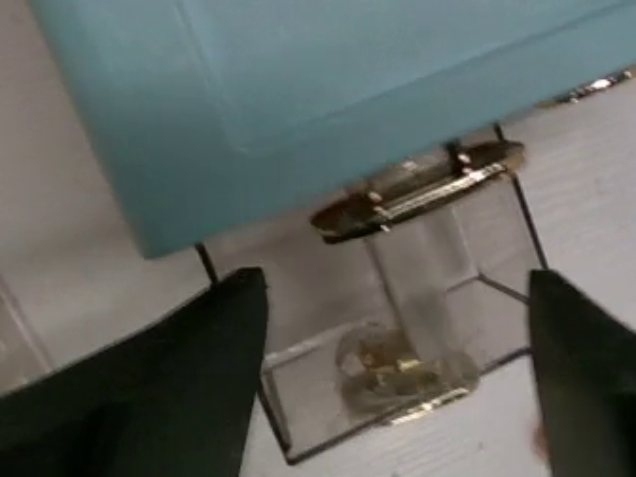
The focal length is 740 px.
Distance of the point at column 305, row 345 relative to the point at column 178, row 33 (centimetres)?
17.0
Estimate how far from the lens the point at column 305, row 345 is. [centimetres]
24.6
How far would I have to move to get from the point at column 296, row 10 to the point at column 633, row 82 in a straight line (centimetres)?
20.2
Tell me how far into the scene the point at column 296, row 10 sits, measured from the camera. [centimetres]
8.8
From where this photo was taken, how far away is the point at column 633, row 82 (centimetres)?
25.2
Estimate depth: the point at column 578, row 135. [centimetres]
25.1
hey which is further back, the point at column 178, row 33 or the point at column 281, row 264
point at column 281, row 264
Measure the point at column 578, row 135 to the point at column 527, row 472, straight line. [centimetres]
12.3
